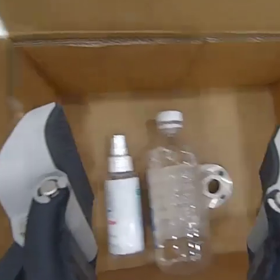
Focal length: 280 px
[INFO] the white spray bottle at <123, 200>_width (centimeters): 4.0
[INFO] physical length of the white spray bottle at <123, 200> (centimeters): 13.4
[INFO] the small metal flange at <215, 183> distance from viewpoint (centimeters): 35.5
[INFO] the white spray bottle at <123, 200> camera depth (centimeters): 30.8
